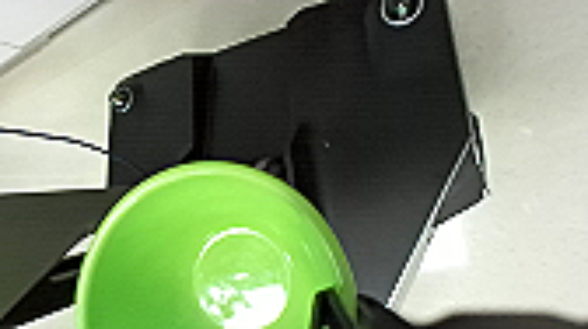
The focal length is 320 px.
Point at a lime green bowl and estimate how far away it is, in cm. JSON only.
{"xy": [215, 257], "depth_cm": 17.7}
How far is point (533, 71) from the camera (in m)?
0.599
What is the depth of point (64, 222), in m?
0.189
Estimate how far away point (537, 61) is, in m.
0.597
